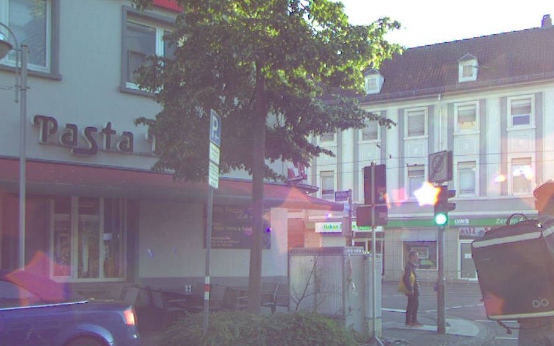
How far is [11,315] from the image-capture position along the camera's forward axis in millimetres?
5868

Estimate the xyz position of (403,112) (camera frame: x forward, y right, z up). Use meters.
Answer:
(40.02, 7.88, 3.57)

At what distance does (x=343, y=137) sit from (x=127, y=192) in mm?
32084

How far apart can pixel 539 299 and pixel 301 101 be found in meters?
7.11

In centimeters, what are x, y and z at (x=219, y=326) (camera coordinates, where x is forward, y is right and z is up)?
(792, -77, -199)

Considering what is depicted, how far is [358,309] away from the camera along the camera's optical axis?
10613 mm

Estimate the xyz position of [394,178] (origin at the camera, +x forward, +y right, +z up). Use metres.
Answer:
(39.62, 7.31, -0.44)

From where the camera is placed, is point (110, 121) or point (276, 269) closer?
point (110, 121)

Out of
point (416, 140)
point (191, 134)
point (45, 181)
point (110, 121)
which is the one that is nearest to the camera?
point (45, 181)

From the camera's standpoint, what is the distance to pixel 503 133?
37.4m

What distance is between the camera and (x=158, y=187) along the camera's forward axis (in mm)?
10363

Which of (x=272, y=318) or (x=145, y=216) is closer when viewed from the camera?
(x=272, y=318)

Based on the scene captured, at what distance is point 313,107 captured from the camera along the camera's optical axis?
10266mm

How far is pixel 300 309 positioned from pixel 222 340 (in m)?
1.56

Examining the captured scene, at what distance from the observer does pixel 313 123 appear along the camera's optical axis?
36.4ft

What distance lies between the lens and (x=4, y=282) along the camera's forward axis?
6.97m

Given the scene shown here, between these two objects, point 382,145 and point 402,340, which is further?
point 382,145

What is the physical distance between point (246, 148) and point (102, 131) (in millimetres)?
2948

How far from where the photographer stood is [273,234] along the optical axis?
14.7m

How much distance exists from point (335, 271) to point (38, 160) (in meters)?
5.63

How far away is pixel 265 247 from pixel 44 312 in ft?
28.3

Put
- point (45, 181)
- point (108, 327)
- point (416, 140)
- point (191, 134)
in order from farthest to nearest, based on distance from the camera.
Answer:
1. point (416, 140)
2. point (191, 134)
3. point (45, 181)
4. point (108, 327)

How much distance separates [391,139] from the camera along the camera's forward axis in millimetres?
40012
